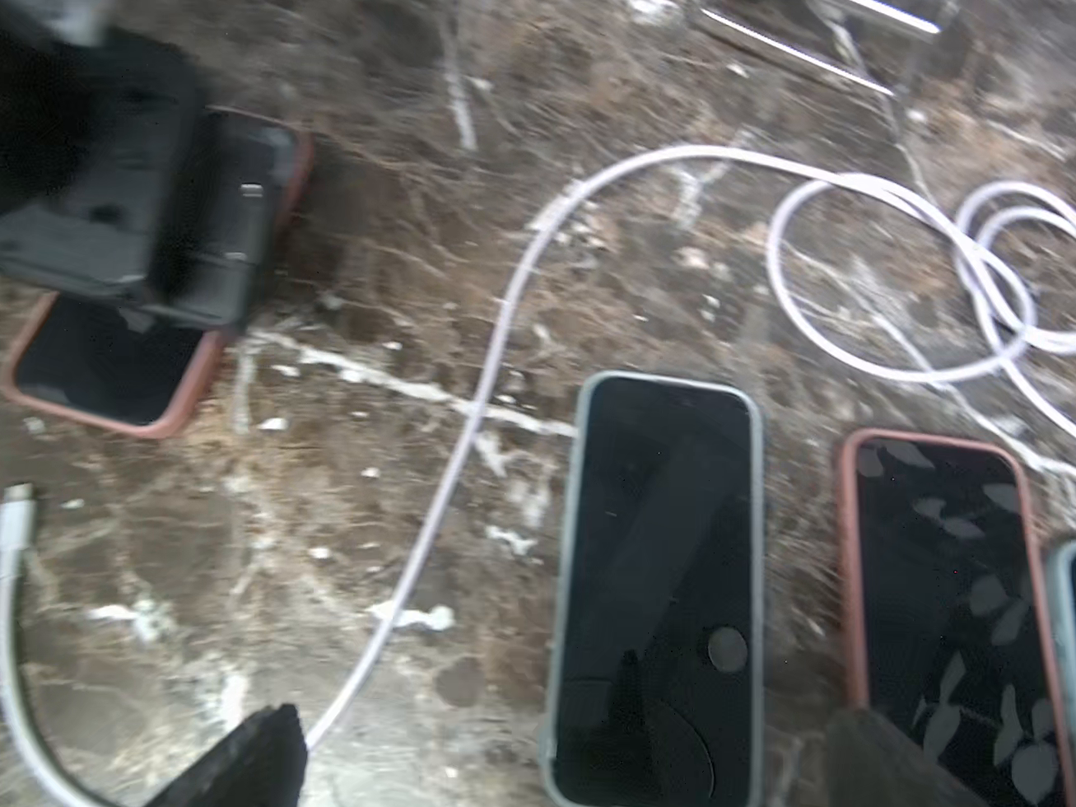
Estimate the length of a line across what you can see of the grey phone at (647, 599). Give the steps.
True size ≈ 7.4 cm
Opposite edges: (559, 590), (761, 611)
Apparent size = √((761 − 559)² + (611 − 590)²) = 203 px
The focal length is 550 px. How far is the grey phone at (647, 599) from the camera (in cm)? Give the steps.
Distance from the camera = focal length × true size ÷ apparent size = 550 × 7.4 ÷ 203 = 20.0 cm
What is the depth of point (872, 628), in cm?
20.5
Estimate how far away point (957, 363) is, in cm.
25.1
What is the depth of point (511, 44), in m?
0.296
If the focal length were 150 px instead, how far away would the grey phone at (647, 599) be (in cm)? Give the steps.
Distance from the camera = focal length × true size ÷ apparent size = 150 × 7.4 ÷ 203 = 5.5 cm
